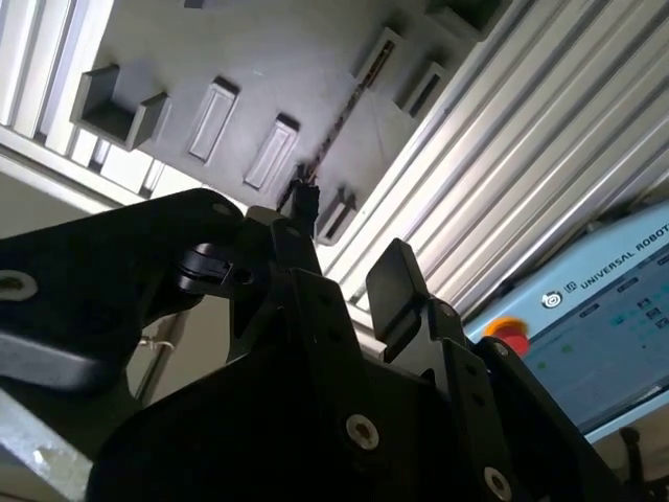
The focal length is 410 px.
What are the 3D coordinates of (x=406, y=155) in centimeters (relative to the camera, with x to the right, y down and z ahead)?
(5.5, -7.2, 31.3)

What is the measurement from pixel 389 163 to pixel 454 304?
0.513 feet

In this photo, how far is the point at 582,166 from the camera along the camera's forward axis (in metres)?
0.321

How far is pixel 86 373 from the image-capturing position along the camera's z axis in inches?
2.36

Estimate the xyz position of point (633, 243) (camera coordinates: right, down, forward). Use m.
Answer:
(0.235, -0.005, 0.319)

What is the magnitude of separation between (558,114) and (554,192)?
63 mm

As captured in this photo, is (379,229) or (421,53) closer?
(421,53)

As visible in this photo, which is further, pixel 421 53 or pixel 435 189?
pixel 435 189

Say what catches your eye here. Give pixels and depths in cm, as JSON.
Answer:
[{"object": "plate", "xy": [294, 52], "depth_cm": 26.9}, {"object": "thin strip", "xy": [341, 119], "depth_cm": 29.1}]

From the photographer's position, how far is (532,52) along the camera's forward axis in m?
0.279

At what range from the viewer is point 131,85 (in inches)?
10.85

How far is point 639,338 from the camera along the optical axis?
37.3 centimetres

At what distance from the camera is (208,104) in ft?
0.905

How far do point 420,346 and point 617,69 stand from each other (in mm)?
290

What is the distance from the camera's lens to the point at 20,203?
326 millimetres

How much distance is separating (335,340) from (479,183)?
281 millimetres

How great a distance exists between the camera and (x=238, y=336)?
0.102 metres

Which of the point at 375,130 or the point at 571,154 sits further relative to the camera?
the point at 571,154
